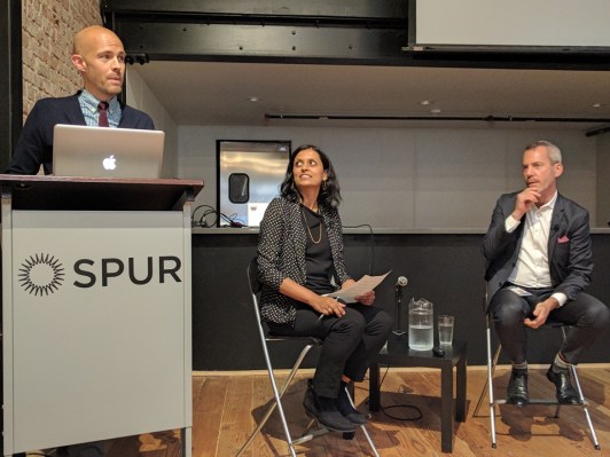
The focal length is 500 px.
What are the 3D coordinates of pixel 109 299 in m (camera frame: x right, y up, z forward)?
(-0.54, -0.20, 1.38)

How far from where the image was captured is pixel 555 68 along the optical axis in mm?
3742

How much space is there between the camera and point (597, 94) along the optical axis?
491 centimetres

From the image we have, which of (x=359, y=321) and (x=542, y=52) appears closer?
(x=359, y=321)

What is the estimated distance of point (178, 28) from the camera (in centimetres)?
347

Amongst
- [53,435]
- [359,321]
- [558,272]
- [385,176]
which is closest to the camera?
[53,435]

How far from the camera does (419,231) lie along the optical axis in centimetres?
354

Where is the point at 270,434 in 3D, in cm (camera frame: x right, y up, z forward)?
(-17, -102, 247)

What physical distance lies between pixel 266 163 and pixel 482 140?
287 cm

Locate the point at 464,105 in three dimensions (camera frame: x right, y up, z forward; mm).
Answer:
(1735, 1331, 5430)

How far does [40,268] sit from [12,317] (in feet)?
0.46

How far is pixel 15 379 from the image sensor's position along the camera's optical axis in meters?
1.29

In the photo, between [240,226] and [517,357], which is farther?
[240,226]

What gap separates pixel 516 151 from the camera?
6658 millimetres

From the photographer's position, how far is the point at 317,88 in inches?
182

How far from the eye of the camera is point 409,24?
3.41 m

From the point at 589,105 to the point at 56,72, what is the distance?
5.21m

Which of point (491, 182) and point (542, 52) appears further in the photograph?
point (491, 182)

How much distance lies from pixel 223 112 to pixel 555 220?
4004mm

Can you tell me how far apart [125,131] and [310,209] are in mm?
1281

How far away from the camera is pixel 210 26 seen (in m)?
3.48

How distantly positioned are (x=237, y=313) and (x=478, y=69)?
2.60m

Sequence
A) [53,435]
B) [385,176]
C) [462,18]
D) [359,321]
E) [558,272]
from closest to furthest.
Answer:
[53,435], [359,321], [558,272], [462,18], [385,176]
